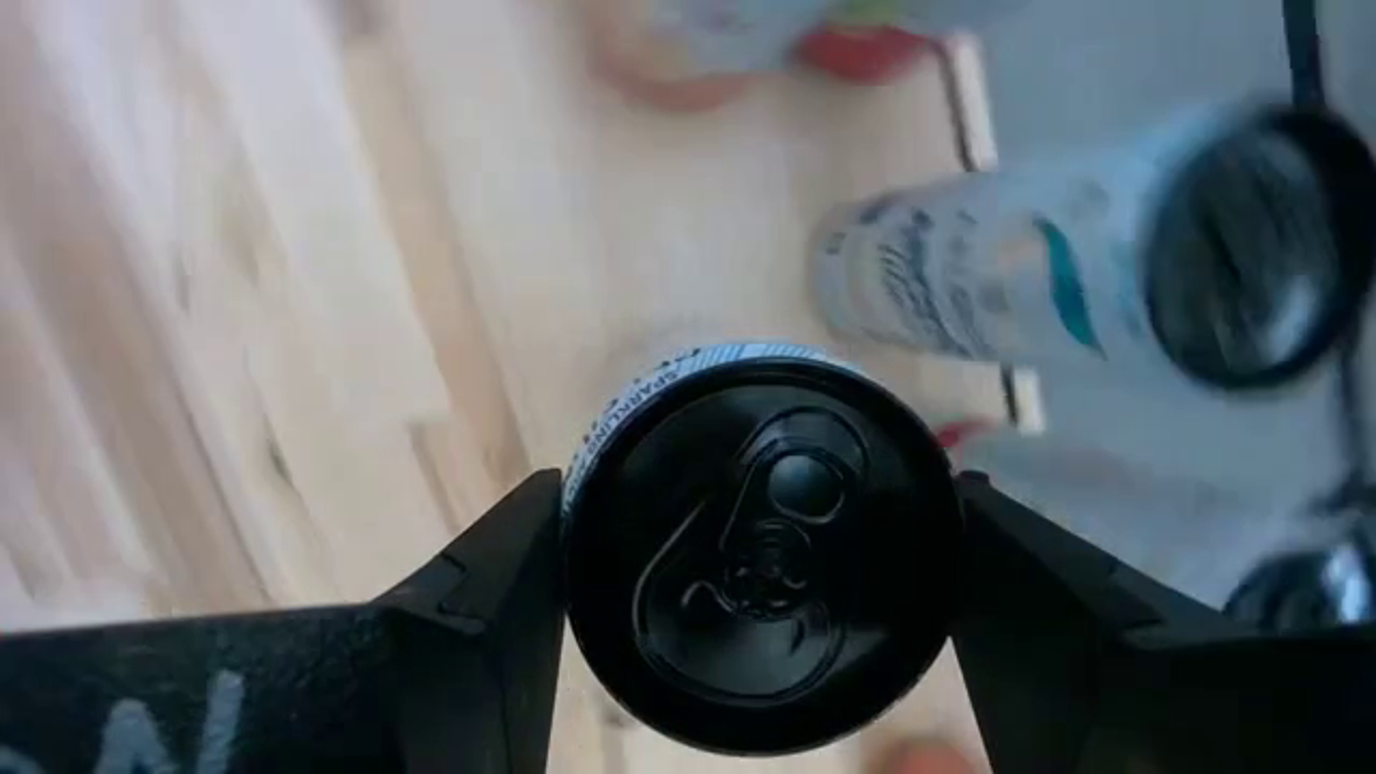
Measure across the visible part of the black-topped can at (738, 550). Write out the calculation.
Physical size ≈ 5.3 cm
Edges: (566, 550), (957, 550)
Size in the image = 957 - 566 = 391 px
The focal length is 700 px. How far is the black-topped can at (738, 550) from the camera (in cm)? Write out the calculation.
Depth = focal length × physical size / size in the image = 700 × 5.3 / 391 = 9.5 cm
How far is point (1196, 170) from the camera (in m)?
0.12
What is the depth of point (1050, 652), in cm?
7.5
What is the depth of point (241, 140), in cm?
26.4
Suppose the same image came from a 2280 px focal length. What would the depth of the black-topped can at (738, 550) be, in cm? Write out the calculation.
Depth = focal length × physical size / size in the image = 2280 × 5.3 / 391 = 30.9 cm
